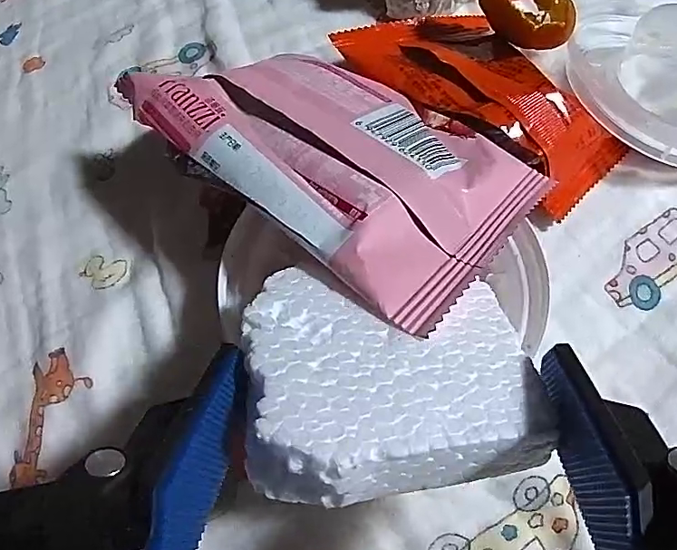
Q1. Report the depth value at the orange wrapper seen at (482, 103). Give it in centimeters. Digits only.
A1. 17.2

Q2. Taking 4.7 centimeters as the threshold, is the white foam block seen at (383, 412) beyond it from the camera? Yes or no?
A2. yes

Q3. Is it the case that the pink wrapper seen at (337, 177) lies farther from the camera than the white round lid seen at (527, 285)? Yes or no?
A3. no

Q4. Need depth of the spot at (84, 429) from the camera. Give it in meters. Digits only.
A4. 0.158

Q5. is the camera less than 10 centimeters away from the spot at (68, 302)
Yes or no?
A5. no

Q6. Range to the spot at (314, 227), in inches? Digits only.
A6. 5.2

